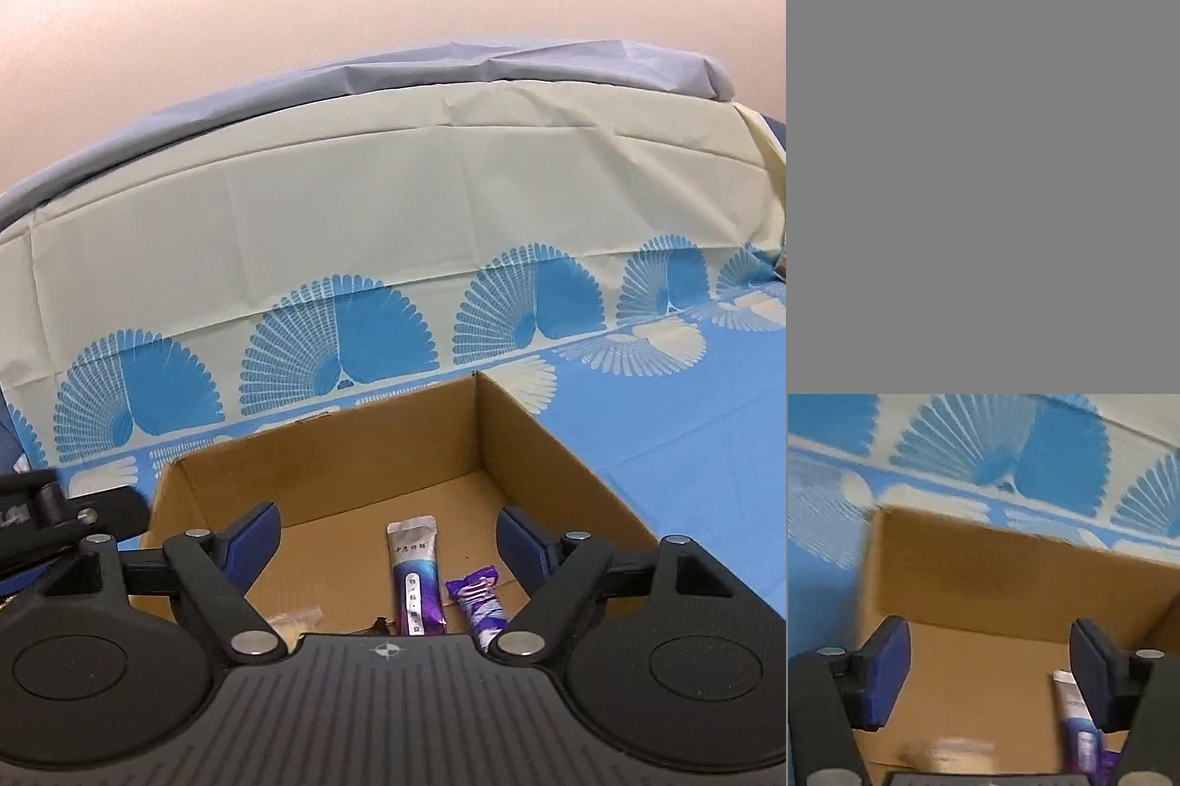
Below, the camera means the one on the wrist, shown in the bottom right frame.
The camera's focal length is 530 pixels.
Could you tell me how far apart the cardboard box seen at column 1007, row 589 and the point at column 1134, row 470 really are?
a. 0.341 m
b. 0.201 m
a
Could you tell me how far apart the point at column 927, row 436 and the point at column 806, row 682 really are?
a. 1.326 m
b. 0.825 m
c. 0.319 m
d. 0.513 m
d
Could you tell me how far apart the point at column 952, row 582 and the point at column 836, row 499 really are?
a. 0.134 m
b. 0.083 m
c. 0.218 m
c
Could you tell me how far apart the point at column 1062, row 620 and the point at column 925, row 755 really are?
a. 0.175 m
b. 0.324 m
a
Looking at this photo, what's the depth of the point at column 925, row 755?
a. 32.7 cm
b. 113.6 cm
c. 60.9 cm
a
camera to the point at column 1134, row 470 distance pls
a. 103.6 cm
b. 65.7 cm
b
